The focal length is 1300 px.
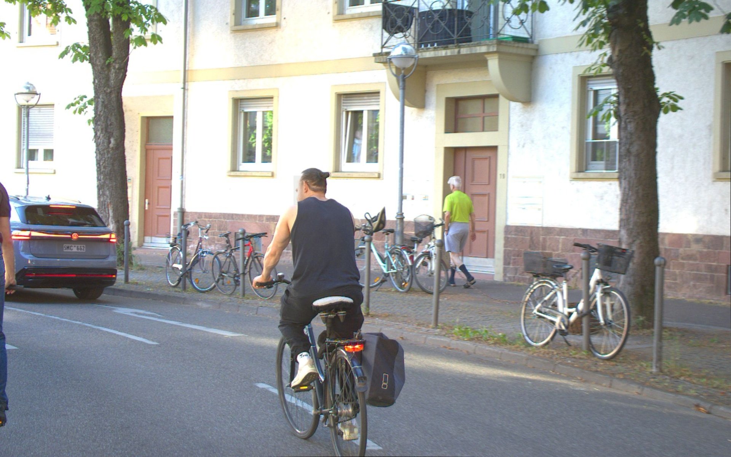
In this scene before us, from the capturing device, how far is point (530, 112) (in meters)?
21.9

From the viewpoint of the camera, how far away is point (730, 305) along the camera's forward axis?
705 inches

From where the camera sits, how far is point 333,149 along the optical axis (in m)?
25.7

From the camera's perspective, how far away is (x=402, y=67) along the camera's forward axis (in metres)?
23.2

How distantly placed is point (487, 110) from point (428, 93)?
1141mm

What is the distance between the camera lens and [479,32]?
22.2m

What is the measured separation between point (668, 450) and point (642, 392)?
2531 millimetres

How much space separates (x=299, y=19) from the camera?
2646 centimetres

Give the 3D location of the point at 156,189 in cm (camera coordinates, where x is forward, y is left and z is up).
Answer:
(3025, 479, 81)

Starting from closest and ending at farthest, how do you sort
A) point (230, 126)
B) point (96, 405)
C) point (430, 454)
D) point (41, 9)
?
point (430, 454) < point (96, 405) < point (41, 9) < point (230, 126)

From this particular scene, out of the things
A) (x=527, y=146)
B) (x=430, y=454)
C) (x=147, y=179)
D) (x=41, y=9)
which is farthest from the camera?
(x=147, y=179)

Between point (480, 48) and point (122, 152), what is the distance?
24.2 feet

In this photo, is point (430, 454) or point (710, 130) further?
point (710, 130)

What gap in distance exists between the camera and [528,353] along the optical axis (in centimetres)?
1325

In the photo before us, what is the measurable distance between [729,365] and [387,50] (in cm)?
1353

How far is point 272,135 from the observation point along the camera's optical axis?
27.2 metres

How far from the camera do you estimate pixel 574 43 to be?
2099 cm

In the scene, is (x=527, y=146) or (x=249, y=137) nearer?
(x=527, y=146)

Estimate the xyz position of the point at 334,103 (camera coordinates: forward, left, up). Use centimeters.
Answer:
(2574, 57, 237)

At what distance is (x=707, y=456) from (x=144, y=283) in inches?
576

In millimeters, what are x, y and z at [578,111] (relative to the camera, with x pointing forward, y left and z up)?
(20925, -3465, 1794)

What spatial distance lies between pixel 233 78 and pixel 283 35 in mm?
1668

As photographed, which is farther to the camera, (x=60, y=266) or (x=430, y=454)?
(x=60, y=266)
